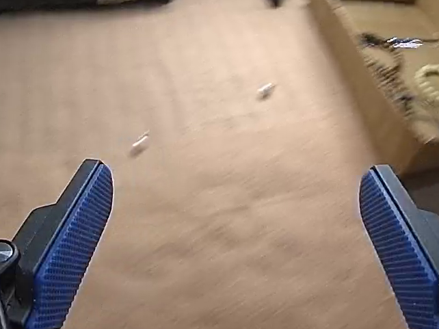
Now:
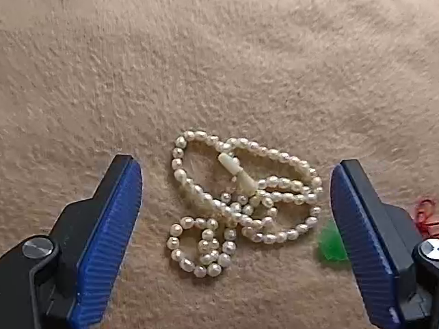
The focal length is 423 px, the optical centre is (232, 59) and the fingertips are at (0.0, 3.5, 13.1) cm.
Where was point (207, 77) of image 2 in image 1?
[97, 303]
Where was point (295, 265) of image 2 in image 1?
out of view
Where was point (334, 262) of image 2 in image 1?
out of view
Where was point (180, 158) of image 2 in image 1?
out of view
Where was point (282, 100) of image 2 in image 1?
[149, 313]
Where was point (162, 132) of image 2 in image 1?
out of view
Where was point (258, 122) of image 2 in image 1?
[133, 328]
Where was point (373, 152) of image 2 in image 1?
out of view
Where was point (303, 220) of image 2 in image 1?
out of view
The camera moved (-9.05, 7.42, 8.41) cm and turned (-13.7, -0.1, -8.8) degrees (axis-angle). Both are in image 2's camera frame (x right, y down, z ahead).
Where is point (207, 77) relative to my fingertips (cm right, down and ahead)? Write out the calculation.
Same point in image 1: (97, 303)
Lens distortion: too large to triangulate
Estimated depth ~ 17.0 cm
Right of the camera = (x - centre x) * depth / focal length = (207 - 232) * 17.0 / 423 = -1.0 cm
Down from the camera = (y - centre y) * depth / focal length = (77 - 59) * 17.0 / 423 = 0.7 cm
From the fingertips = (right, down, depth) - fingertips = (-1.0, 0.7, 17.0) - (0.0, 3.5, 13.1) = (-1.0, -2.8, 3.9) cm
Would closing now pinch that exact spot? no
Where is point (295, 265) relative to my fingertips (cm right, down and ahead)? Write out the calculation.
Same point in image 1: out of view, so can't triangulate
Estimated depth ~ 13.9 cm
Right of the camera ~ 2.3 cm
Down from the camera ~ 7.5 cm
From the fingertips = (right, down, depth) - fingertips = (2.3, 7.5, 13.9) - (0.0, 3.5, 13.1) = (2.3, 4.0, 0.8) cm
Would closing now pinch that exact spot? no
